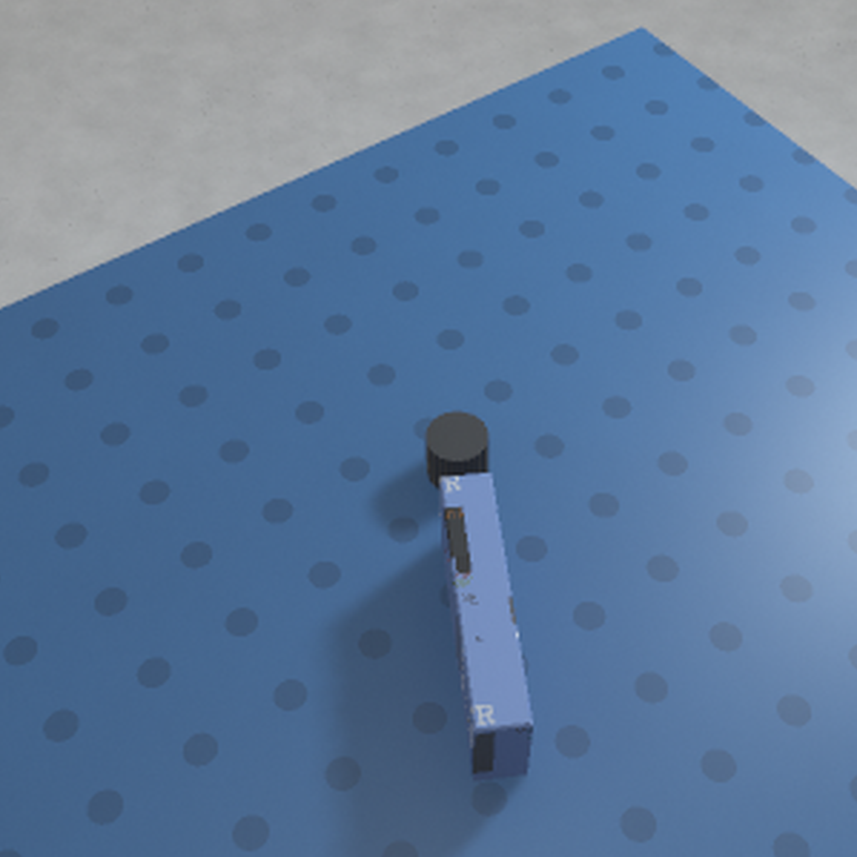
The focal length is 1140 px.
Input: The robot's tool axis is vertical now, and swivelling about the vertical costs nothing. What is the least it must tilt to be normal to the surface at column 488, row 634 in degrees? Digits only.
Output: 0
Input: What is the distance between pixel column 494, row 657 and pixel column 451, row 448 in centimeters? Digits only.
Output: 9.4
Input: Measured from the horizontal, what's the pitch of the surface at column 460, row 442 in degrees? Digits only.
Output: 1
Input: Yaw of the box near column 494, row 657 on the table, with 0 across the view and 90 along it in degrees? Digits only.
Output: 84
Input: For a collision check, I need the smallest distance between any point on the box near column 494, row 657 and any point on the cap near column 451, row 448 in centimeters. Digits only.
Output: 1.9
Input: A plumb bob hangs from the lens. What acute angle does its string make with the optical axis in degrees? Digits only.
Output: 38
